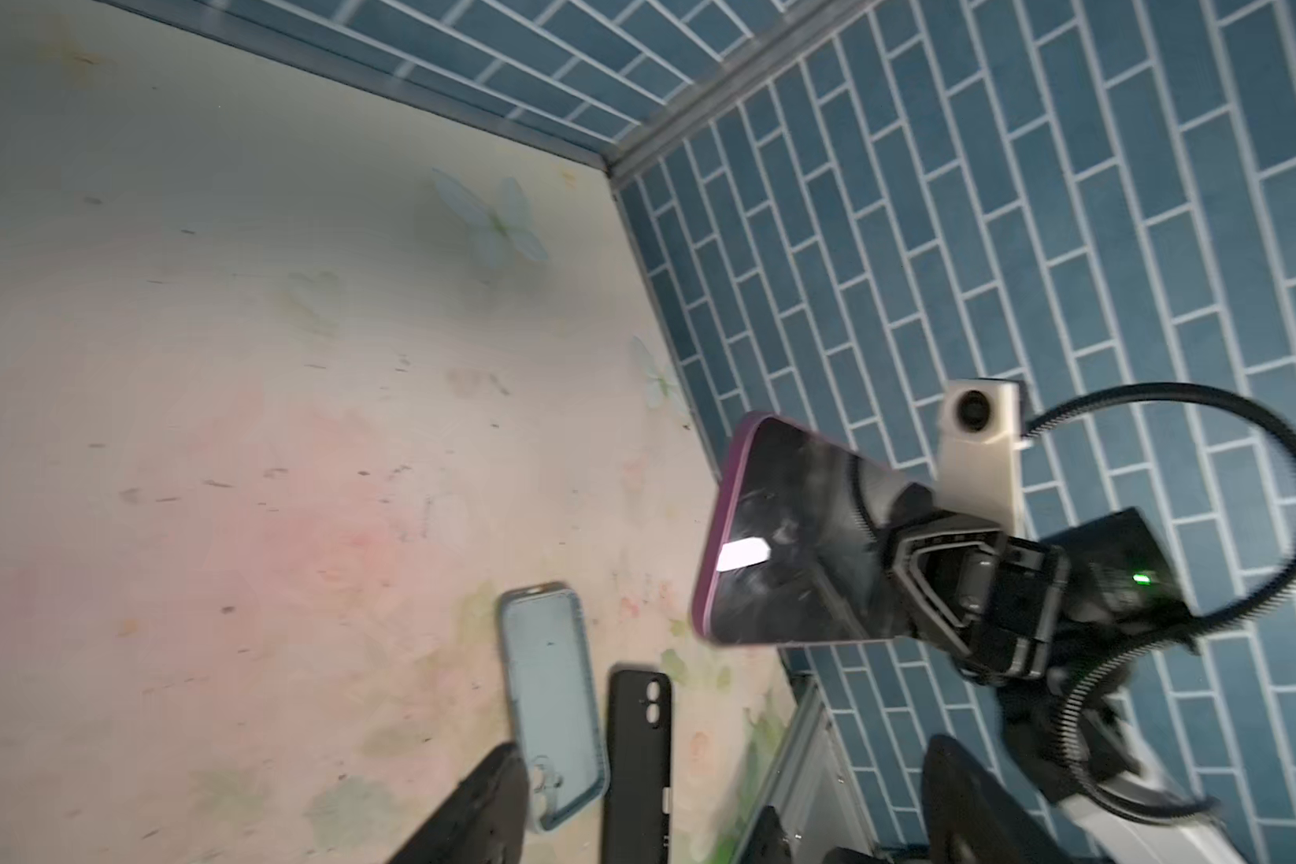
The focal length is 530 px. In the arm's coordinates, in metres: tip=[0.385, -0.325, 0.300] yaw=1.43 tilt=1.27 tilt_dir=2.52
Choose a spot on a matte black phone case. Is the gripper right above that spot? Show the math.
Matte black phone case: pixel (634, 832)
Going straight down, the gripper lands at: (163, 790)
Gap right in the picture ≈ 0.307 m
Gap up in the picture ≈ -0.026 m
Picture right, in the arm's axes = (cos(yaw), sin(yaw)) = (cos(1.43), sin(1.43)) = (0.140, 0.990)
Picture up, in the arm's axes = (-sin(yaw), cos(yaw)) = (-0.990, 0.140)
Move = gap right × picture right + gap up × picture up = 0.307 × (0.140, 0.990) + (-0.026) × (-0.990, 0.140) = (0.069, 0.300) m
Goal = tip + move = (0.385, -0.325) + (0.069, 0.300) = (0.454, -0.025) m
Distance to move = √(0.069² + 0.300²) = 0.308 m
Lined up (within 0.02 m)? 0.308 ≥ 0.02, so no
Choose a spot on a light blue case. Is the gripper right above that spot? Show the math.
Light blue case: pixel (545, 649)
Going straight down, the gripper lands at: (163, 790)
Gap right in the picture ≈ 0.191 m
Gap up in the picture ≈ 0.089 m
Picture right, in the arm's axes = (cos(yaw), sin(yaw)) = (cos(1.43), sin(1.43)) = (0.140, 0.990)
Picture up, in the arm's axes = (-sin(yaw), cos(yaw)) = (-0.990, 0.140)
Move = gap right × picture right + gap up × picture up = 0.191 × (0.140, 0.990) + 0.089 × (-0.990, 0.140) = (-0.061, 0.202) m
Goal = tip + move = (0.385, -0.325) + (-0.061, 0.202) = (0.324, -0.123) m
Distance to move = √((-0.061)² + 0.202²) = 0.211 m
Lined up (within 0.02 m)? 0.211 ≥ 0.02, so no
